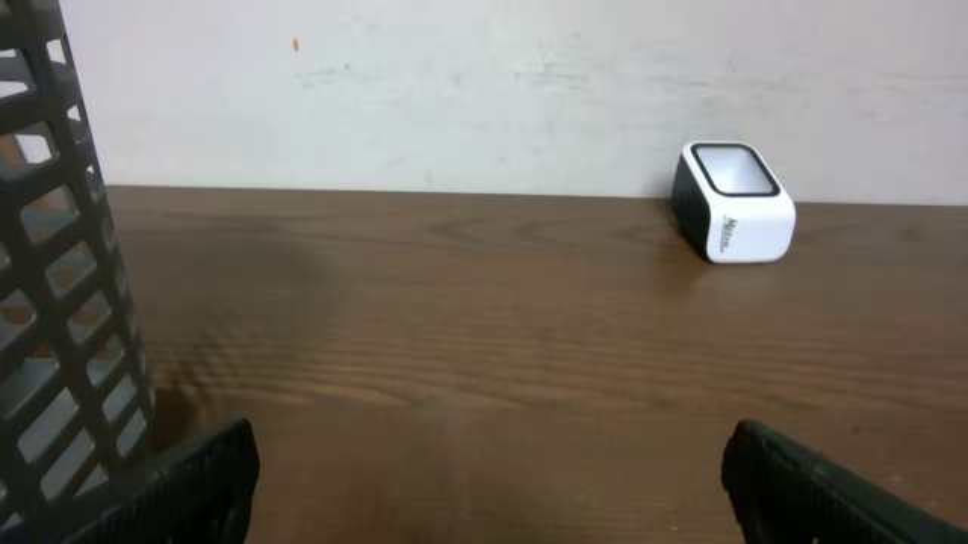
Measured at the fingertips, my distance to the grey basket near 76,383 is 0.18 m.
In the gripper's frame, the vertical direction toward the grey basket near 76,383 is down.
